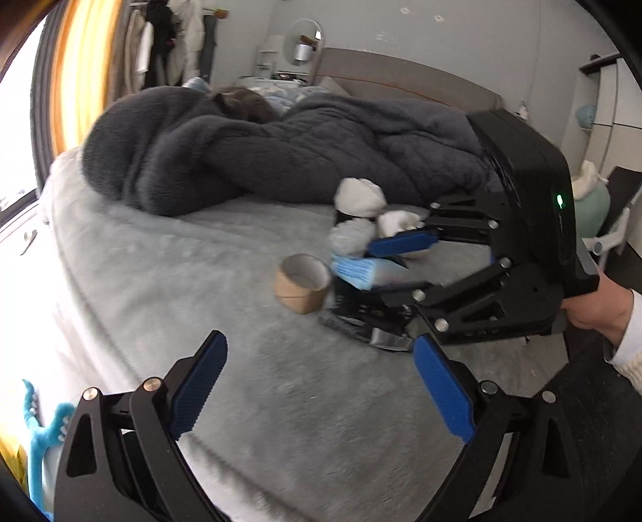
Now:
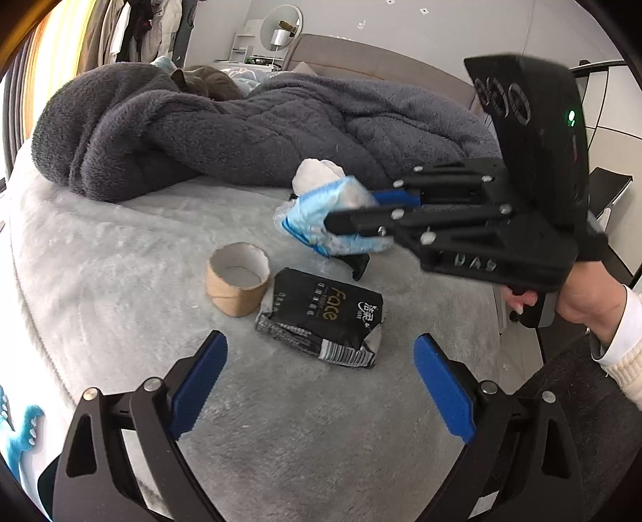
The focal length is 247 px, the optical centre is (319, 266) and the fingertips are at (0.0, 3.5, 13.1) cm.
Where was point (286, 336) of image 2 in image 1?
[345, 326]
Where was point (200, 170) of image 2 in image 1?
[250, 188]
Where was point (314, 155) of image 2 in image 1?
[352, 175]
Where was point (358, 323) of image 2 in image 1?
[399, 317]
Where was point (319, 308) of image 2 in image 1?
[368, 307]
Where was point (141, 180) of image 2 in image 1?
[196, 197]
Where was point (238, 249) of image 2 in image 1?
[300, 260]
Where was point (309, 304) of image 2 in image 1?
[360, 304]
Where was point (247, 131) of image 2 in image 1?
[292, 153]
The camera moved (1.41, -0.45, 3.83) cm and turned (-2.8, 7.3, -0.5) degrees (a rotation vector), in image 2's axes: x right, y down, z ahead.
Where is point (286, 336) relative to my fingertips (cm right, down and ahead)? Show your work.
Match in image 1: (345, 326)
Lens distortion: small
Corrected for the turn = (345, 326) rotated by (2.8, -7.3, 0.5) degrees = (313, 313)
Shift in x = 313 - 286 = 27 px
Pixels from centre = 313 - 319 = -6 px
Depth = (focal length · move right - pixels from centre · move ahead) / shift = (247 · 1.41 - (-6) · 3.83) / 27 = (348.27 - (-22.98)) / 27 = 371.25 / 27 = 13.8 cm
Right of the camera = (x - centre x) · depth / focal length = (286 - 319) · 13.8 / 247 = -1.8 cm
Down from the camera = (y - centre y) · depth / focal length = (336 - 266) · 13.8 / 247 = 3.9 cm
From the fingertips = (right, down, depth) - fingertips = (-1.8, 3.9, 13.8) - (0.0, 3.5, 13.1) = (-1.8, 0.4, 0.7) cm
Between the fingers? yes
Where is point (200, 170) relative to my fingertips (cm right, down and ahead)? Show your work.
Match in image 1: (250, 188)
Lens distortion: too large to triangulate
Depth ≈ 25.9 cm
Right of the camera ≈ -14.4 cm
Down from the camera ≈ -11.6 cm
From the fingertips = (right, down, depth) - fingertips = (-14.4, -11.6, 25.9) - (0.0, 3.5, 13.1) = (-14.4, -15.1, 12.8) cm
Between the fingers? no
